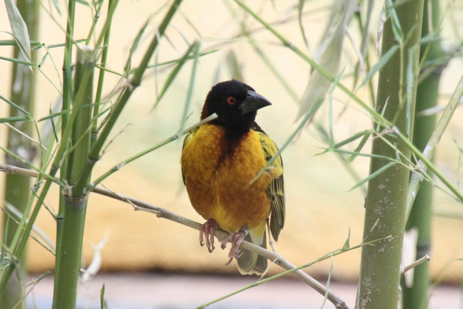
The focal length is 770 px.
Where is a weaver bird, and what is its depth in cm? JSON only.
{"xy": [234, 174], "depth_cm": 52.2}
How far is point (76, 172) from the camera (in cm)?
32.7
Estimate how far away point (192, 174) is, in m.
0.528
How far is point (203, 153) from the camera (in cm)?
52.3
